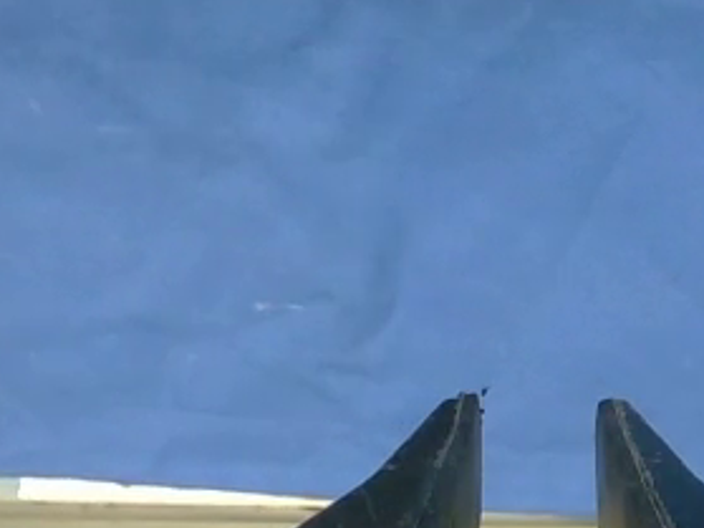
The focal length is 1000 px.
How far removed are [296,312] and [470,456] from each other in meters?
0.161

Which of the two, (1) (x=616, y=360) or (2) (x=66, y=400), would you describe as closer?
(1) (x=616, y=360)

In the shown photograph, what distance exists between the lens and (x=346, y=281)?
282mm

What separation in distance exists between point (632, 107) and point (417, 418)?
0.407ft

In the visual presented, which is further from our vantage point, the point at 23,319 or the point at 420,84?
the point at 23,319

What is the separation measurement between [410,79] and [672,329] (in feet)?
0.333

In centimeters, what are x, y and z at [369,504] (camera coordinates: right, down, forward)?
(0.2, 2.4, 10.1)

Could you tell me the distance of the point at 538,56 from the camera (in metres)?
0.227

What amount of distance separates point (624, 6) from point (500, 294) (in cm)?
9.0

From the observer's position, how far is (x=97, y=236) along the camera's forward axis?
0.292 m

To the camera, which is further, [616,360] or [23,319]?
[23,319]

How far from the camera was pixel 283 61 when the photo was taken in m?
0.243

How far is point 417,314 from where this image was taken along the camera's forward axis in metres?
0.284

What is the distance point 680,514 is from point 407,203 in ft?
0.575

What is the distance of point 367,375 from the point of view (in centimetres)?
30.1

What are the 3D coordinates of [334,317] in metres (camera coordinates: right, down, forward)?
(-0.004, 0.015, 0.291)

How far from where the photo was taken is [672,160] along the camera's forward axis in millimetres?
236

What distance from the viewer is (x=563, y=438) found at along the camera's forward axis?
30.0cm

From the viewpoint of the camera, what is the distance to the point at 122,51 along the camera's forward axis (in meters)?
0.251

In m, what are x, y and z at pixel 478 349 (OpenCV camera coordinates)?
(0.037, 0.025, 0.287)

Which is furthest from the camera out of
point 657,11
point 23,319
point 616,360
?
point 23,319

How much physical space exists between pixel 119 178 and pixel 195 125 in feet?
0.096

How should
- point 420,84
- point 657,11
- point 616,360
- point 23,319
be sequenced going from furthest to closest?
point 23,319 → point 616,360 → point 420,84 → point 657,11
